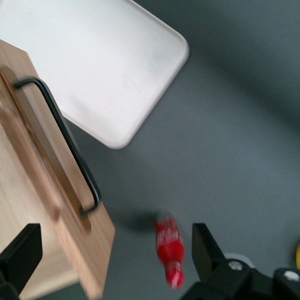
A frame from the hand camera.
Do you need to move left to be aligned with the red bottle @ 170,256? No
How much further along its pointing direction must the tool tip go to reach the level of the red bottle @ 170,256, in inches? 10
